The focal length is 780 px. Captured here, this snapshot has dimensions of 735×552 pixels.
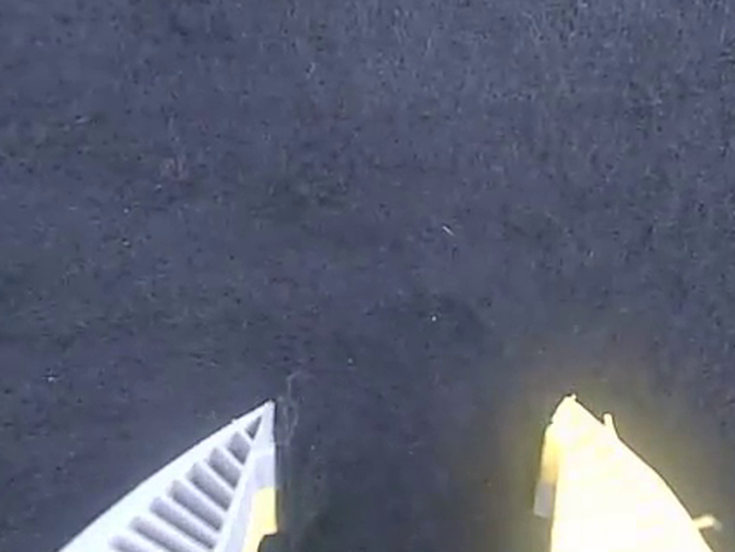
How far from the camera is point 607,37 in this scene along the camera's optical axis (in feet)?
0.561

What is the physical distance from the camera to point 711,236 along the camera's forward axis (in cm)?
18.2

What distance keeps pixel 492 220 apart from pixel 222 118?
0.059 m

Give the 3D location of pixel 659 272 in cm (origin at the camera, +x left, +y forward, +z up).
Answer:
(-6.6, 17.9, 0.1)

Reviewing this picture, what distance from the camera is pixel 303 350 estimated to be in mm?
157

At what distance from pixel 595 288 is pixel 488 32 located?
0.060 metres

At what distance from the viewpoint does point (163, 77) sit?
0.145 meters

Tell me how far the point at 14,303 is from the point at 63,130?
3.2 cm

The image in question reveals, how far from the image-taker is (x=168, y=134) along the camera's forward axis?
0.481ft

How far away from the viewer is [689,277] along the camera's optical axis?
182 millimetres

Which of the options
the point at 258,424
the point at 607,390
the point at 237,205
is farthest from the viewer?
the point at 607,390

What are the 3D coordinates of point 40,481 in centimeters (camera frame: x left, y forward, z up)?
(6.1, 14.5, -3.8)

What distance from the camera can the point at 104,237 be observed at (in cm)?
14.5

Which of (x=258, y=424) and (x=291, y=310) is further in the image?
(x=291, y=310)

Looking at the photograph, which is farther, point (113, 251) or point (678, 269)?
point (678, 269)

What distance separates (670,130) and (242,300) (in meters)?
0.101

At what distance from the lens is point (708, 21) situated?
0.177 m

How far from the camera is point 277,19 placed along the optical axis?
150 millimetres

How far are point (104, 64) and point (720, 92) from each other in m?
0.131

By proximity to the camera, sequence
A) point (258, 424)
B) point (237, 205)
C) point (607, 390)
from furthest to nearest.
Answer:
point (607, 390) → point (237, 205) → point (258, 424)

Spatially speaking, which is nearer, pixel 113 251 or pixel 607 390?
pixel 113 251

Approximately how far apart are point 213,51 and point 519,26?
0.063 metres

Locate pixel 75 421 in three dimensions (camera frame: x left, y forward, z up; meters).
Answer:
(0.054, 0.146, -0.027)
